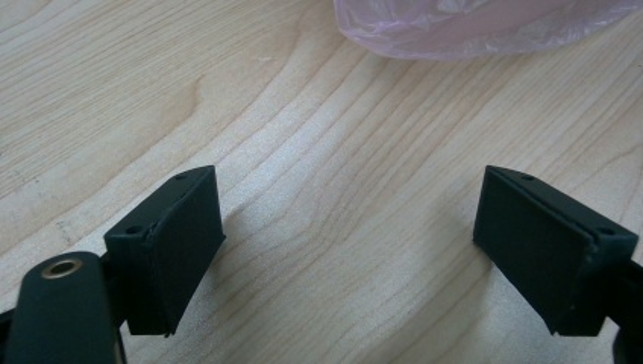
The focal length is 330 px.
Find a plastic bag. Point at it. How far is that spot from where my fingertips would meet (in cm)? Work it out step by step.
Where the fingertips would meet: pixel (349, 204), depth: about 11.4 cm
Plastic bag: pixel (411, 29), depth: about 13.9 cm
Ahead = object depth - fingertip depth = 13.9 - 11.4 = 2.5 cm
Right of the fingertips: about 2.9 cm
Down from the fingertips: about -7.2 cm
Total distance = sqrt(ahead^2 + right^2 + down^2) = sqrt(2.5^2 + 2.9^2 + (-7.2)^2) = 8.2 cm
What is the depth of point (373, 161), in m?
0.114
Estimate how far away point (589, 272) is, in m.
0.057
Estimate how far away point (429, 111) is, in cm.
12.3
